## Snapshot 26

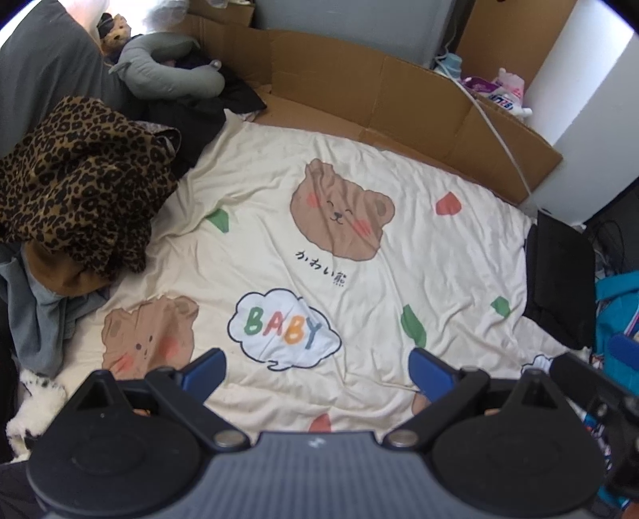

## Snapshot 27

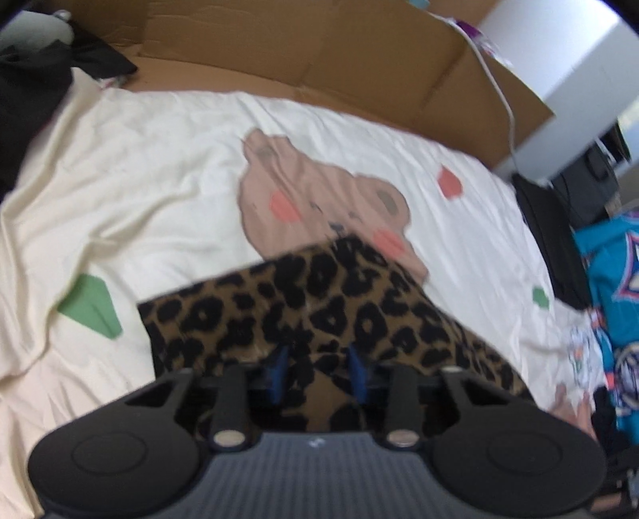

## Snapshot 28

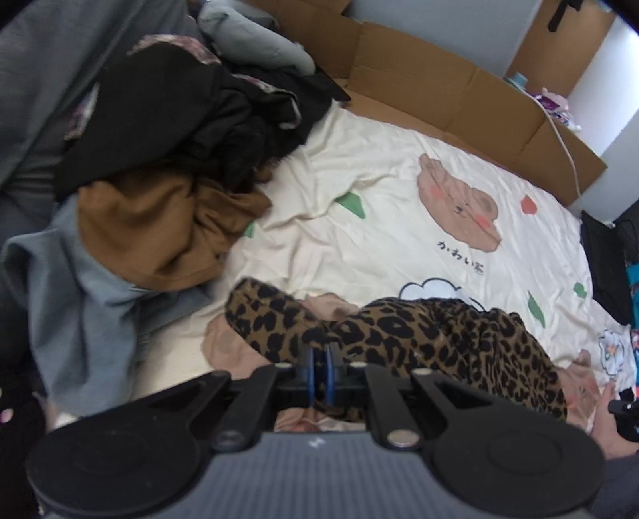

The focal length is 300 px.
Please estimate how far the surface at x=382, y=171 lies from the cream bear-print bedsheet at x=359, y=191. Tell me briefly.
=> roughly 77 mm
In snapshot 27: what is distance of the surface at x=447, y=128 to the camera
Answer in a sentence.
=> I'd say 455 mm.
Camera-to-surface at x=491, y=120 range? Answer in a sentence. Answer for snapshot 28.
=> It's about 565 mm away.
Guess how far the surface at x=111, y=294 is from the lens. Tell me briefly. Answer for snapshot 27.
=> Around 171 mm.
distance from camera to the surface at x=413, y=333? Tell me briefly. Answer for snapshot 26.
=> Estimated at 483 mm.
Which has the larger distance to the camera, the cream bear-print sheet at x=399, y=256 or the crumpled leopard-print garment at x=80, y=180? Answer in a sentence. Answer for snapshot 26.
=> That would be the cream bear-print sheet.
